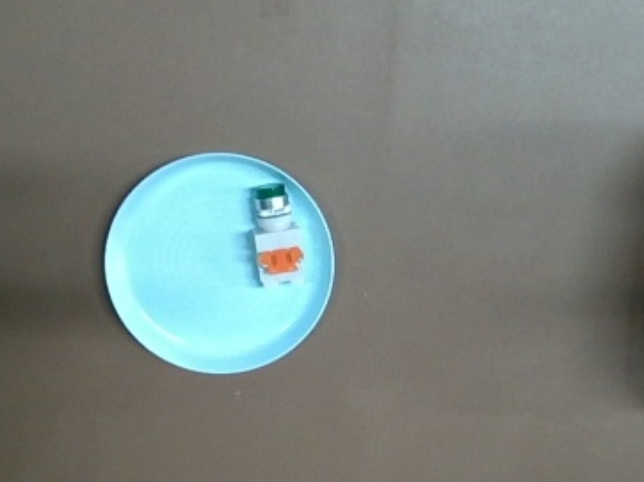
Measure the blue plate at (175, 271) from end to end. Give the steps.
Physical span ≈ 18.6 cm
Edges: (104, 264), (335, 264)
Span in the image = 335 − 104 = 231 px
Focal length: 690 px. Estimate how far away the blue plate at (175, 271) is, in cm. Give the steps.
Depth = focal length × physical span ÷ span in the image = 690 × 18.6 ÷ 231 = 55.6 cm
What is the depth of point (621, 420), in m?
0.61
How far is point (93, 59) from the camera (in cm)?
52.8
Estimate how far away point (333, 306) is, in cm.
58.2
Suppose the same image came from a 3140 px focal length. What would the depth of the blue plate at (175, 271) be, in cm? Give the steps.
Depth = focal length × physical span ÷ span in the image = 3140 × 18.6 ÷ 231 = 252.8 cm
